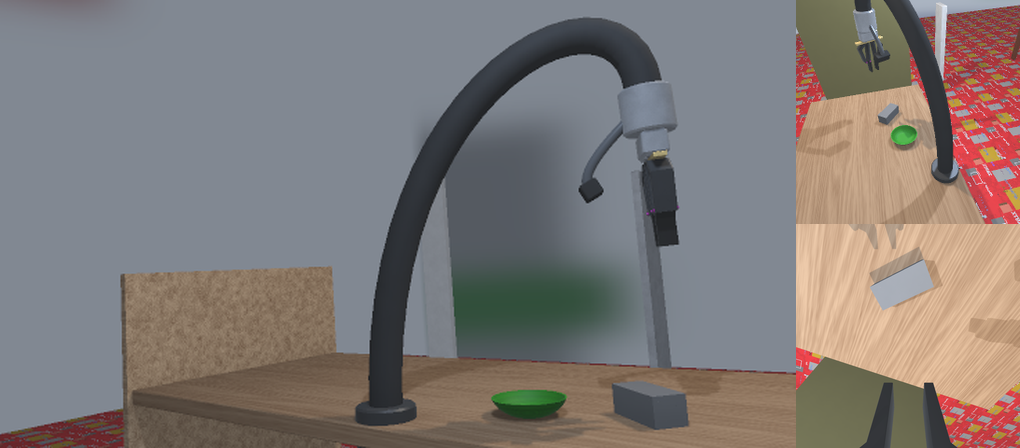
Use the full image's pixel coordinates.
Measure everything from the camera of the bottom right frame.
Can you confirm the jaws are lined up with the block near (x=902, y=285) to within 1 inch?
No
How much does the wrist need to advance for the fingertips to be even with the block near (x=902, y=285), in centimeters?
18.1
